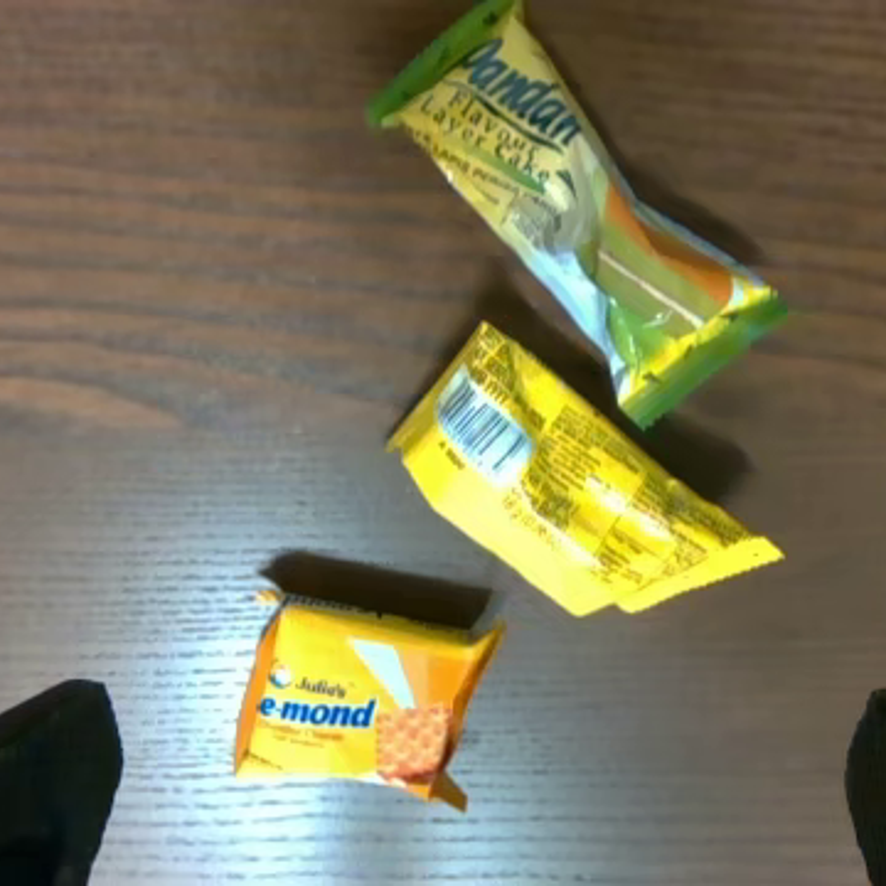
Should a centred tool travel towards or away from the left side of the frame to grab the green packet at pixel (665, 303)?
away from
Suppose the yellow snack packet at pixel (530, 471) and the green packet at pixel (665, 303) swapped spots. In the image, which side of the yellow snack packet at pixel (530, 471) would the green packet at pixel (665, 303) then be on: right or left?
left
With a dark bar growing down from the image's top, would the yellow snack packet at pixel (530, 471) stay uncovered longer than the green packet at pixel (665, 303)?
yes
